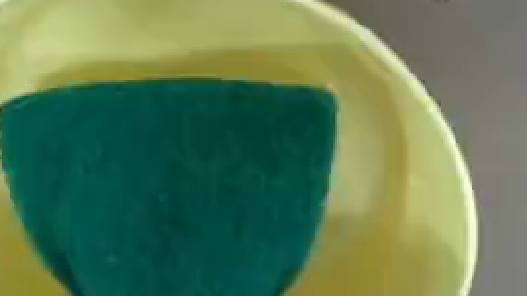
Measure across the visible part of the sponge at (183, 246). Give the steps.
Actual size ≈ 4.8 cm
Edges: (36, 246), (310, 246)
Size in pixels = 310 - 36 = 274 px
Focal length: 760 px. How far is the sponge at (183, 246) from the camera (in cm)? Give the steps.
Distance from the camera = focal length · actual size / size in pixels = 760 · 4.8 / 274 = 13.3 cm
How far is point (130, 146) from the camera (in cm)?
13.1
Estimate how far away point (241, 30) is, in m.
0.167
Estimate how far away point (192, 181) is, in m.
0.130
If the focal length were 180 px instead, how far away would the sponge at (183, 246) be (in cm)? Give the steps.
Distance from the camera = focal length · actual size / size in pixels = 180 · 4.8 / 274 = 3.2 cm
